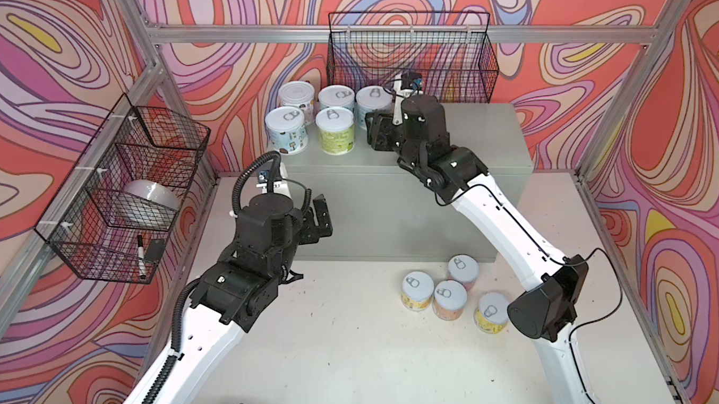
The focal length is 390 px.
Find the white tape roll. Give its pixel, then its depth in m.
(145, 202), 0.707 m
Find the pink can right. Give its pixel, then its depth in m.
(461, 267), 0.953 m
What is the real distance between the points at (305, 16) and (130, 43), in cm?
39.8
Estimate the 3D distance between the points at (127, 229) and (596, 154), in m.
1.268
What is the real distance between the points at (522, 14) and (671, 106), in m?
0.398
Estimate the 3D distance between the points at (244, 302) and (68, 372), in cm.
49.0
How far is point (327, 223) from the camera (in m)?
0.648
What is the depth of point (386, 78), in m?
1.043
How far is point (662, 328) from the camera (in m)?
0.939
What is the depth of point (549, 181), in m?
1.261
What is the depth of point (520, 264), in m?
0.563
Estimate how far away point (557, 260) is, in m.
0.551
